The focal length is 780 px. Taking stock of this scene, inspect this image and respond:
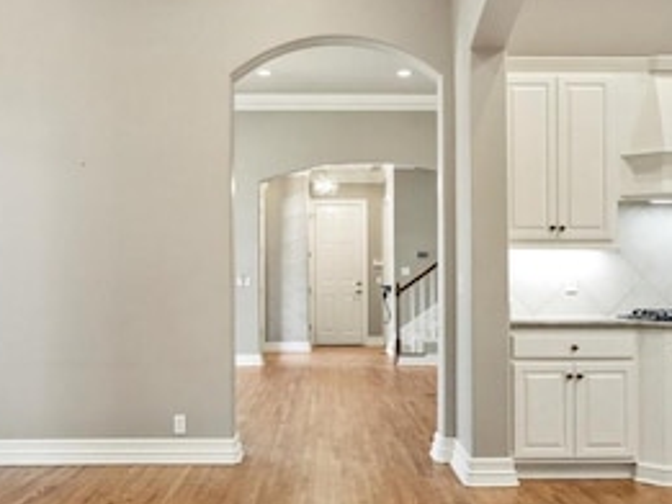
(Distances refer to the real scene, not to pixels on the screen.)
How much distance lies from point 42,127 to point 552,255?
350 centimetres

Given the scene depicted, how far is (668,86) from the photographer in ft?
16.0

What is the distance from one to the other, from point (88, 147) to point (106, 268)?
2.66 feet

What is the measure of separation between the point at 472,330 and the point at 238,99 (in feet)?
20.0

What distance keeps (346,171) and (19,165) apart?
8.46 metres

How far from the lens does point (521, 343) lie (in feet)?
15.6

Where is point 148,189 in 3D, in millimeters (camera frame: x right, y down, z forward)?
(-1248, -420, 5182)

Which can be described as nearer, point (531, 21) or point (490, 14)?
point (490, 14)

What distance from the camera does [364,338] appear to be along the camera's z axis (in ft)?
43.2

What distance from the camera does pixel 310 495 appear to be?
4450 mm

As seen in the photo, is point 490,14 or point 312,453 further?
point 312,453

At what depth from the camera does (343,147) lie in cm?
1014

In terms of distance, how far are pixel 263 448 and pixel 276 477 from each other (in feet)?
2.53

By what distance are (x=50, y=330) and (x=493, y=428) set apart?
2917mm

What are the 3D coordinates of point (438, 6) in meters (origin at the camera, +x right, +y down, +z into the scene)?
(0.68, -1.63, 5.17)

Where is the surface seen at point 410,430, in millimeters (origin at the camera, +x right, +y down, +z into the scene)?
(593, 1421, 6204)

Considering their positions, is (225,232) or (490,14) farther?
(225,232)

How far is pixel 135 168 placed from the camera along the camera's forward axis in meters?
5.18

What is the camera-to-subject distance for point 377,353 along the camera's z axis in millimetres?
12071

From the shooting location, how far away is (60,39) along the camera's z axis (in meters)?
5.19

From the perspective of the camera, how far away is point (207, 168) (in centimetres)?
519
